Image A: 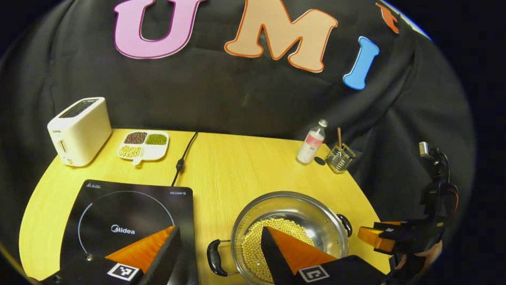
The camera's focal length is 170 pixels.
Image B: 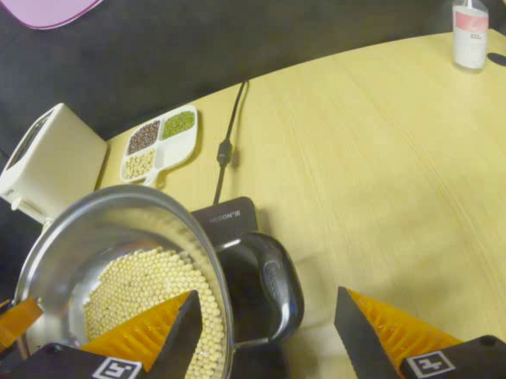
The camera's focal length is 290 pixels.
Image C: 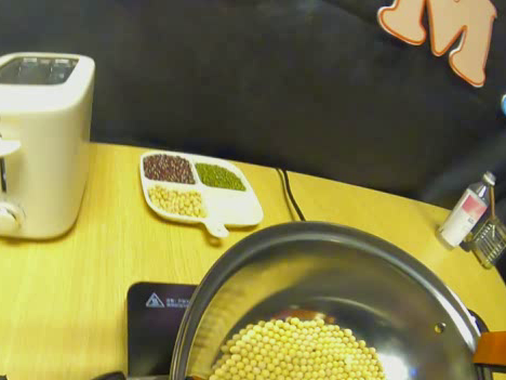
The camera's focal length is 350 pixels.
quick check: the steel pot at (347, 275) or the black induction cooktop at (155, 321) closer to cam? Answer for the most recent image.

The black induction cooktop

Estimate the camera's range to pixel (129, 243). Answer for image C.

~13.0 inches

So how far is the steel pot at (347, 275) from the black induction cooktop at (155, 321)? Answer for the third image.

~5.9 inches

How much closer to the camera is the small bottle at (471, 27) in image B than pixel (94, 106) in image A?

3.2 inches

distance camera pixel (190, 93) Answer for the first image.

~20.1 inches

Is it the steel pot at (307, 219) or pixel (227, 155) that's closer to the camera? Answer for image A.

The steel pot at (307, 219)

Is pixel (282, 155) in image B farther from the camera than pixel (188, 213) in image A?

Yes

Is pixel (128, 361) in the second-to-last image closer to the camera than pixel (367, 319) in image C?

Yes

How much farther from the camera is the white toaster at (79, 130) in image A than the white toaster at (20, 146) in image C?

1.4 inches

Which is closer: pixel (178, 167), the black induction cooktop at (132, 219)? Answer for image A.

The black induction cooktop at (132, 219)

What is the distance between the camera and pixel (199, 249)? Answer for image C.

~14.3 inches

